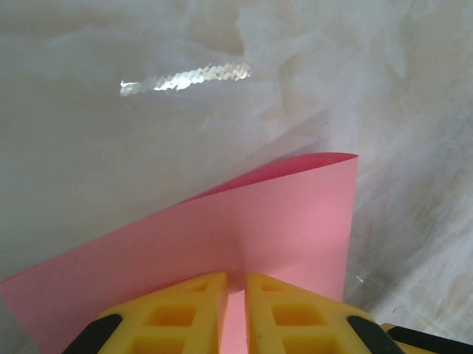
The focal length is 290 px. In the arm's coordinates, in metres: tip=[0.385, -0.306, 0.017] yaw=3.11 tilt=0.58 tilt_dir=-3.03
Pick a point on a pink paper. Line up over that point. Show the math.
Pink paper: pixel (276, 221)
Where the gripper would land: (233, 285)
Error right in the picture ~ 0.015 m
Error up in the picture ~ 0.019 m
Picture right, in the arm's axes = (cos(yaw), sin(yaw)) = (cos(3.11), sin(3.11)) = (-1.000, 0.032)
Picture up, in the arm's axes = (-sin(yaw), cos(yaw)) = (-0.032, -1.000)
Move = error right * picture right + error up * picture up = 0.015 * (-1.000, 0.032) + 0.019 * (-0.032, -1.000) = (-0.016, -0.019) m
Target = tip + move = (0.385, -0.306) + (-0.016, -0.019) = (0.369, -0.325) m
Distance to move = sqrt((-0.016)**2 + (-0.019)**2) = 0.025 m
Lined up already (within 0.02 m)? 0.025 >= 0.02, so no
